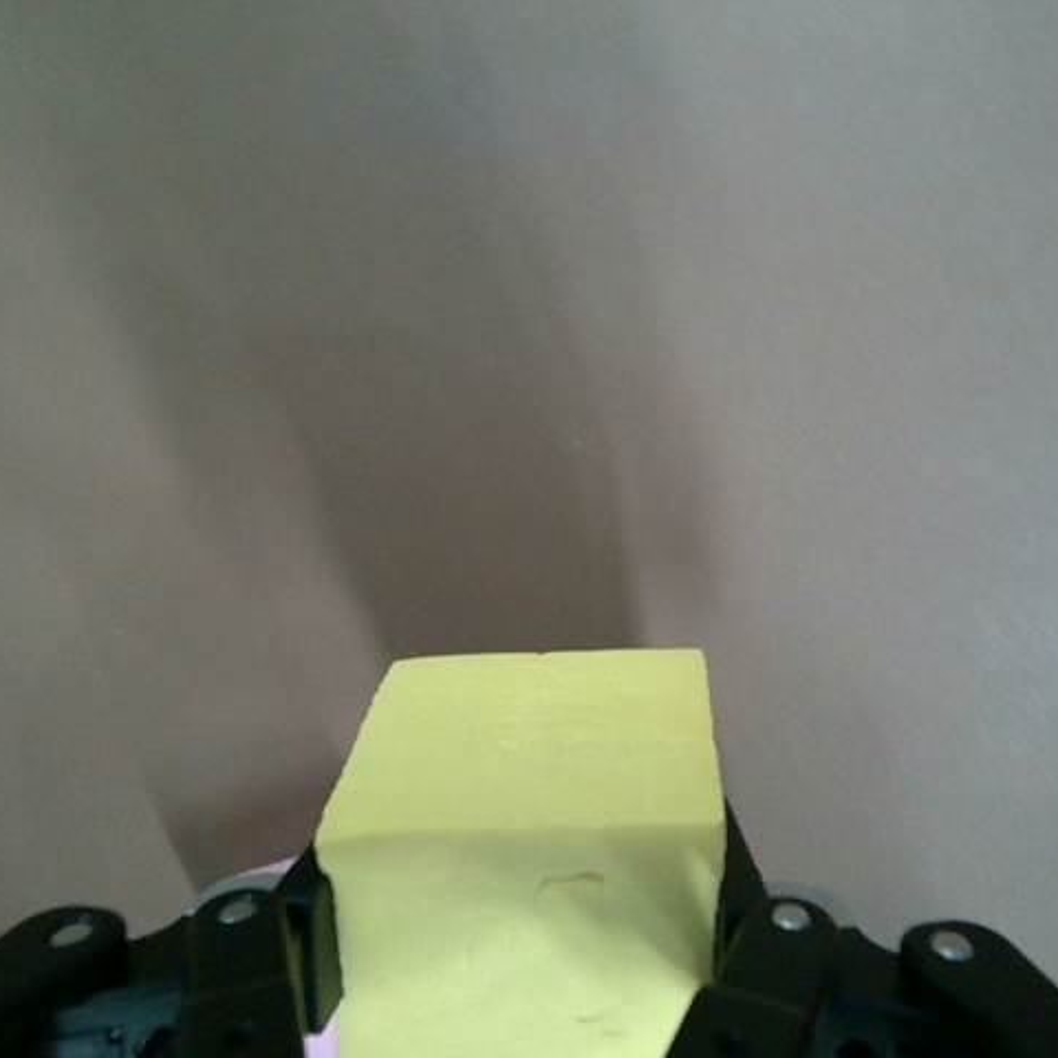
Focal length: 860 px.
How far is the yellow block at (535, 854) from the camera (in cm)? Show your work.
Real size: about 5.6 cm
Edges: (318, 854), (721, 854)
Size in pixels = 721 - 318 = 403 px
Distance = focal length * real size / size in pixels = 860 * 5.6 / 403 = 12.0 cm
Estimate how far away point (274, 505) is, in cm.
24.0
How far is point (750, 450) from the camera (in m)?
0.21
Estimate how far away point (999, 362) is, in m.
0.20
